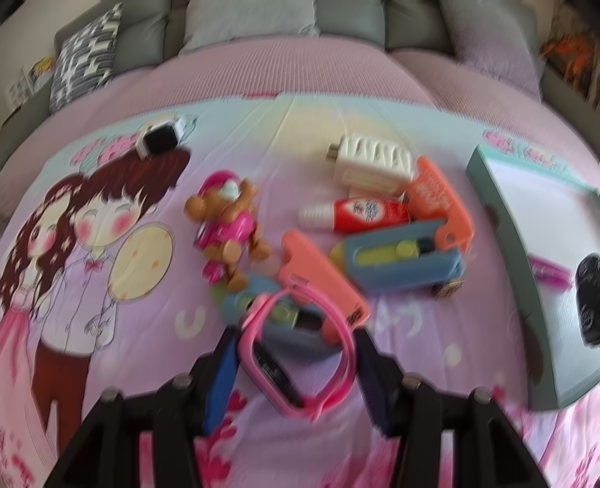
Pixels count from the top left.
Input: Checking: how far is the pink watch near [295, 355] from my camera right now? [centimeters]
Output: Estimated at 12.0 cm.
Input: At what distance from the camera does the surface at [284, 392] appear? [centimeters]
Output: About 9.9 cm from the camera.
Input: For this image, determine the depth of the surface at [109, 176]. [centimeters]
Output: Approximately 21.6 cm.
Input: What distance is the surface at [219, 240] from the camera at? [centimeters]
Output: It's about 13.3 cm away.
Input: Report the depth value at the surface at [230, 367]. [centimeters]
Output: About 9.1 cm from the camera.
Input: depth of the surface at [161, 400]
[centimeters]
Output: Depth: 6.0 cm.
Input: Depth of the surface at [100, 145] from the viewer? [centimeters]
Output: Depth: 26.4 cm.
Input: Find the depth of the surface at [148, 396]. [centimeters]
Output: 6.4 cm, roughly.
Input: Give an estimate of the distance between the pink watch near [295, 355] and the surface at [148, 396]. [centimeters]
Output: Around 7.5 cm.
